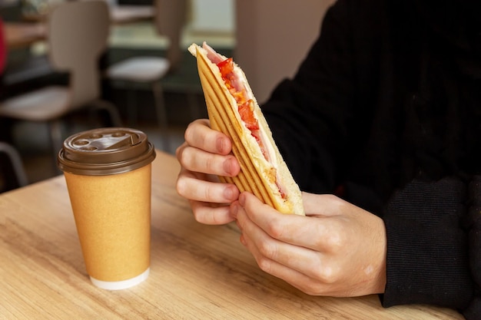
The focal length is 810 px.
Could you tell me how long the sandwich is in the real world? Tell me briefly.
That's around 6.4 inches.

What's the overall length of the paper coffee cup located at (x=111, y=202)? Tell me briefly.
Around 5.4 inches, longest side.

Now find how far the paper coffee cup located at (x=111, y=202) is from the sandwich located at (x=245, y=131). Tell me briefly.
About 5.0 inches apart.

